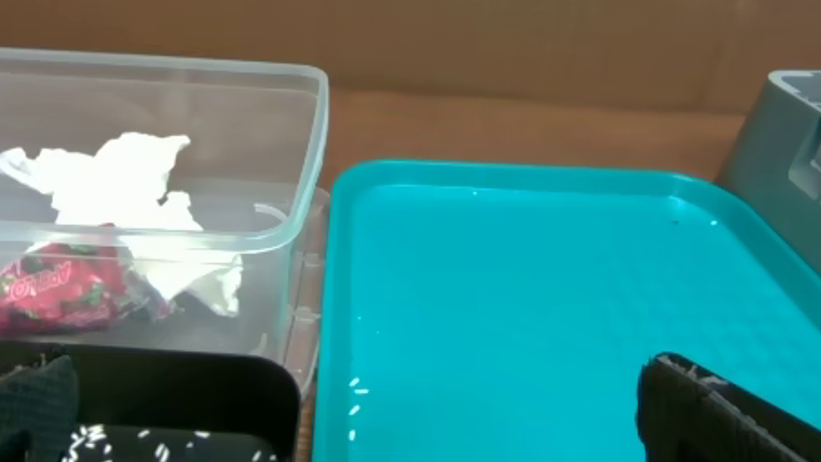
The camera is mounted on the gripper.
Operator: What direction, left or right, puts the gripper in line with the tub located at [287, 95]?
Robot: Left
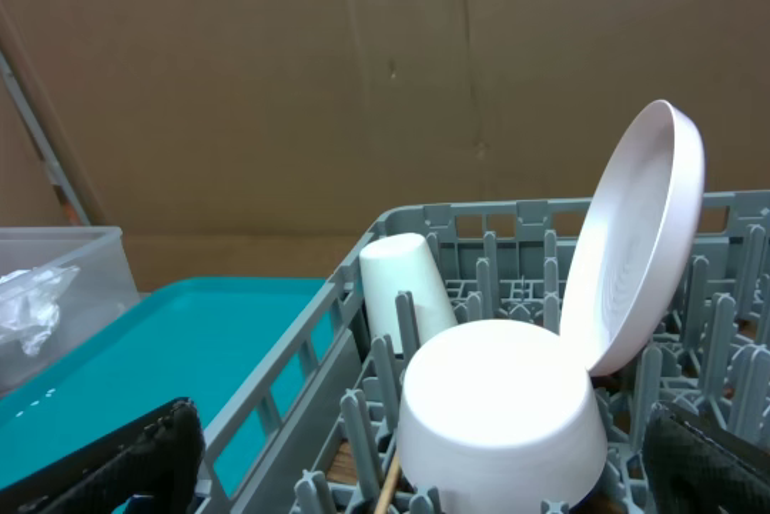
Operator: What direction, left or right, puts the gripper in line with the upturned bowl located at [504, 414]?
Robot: Right
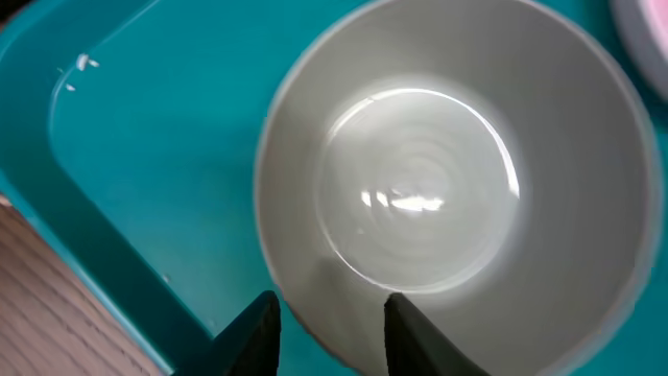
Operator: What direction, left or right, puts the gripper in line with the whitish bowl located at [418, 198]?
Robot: Right
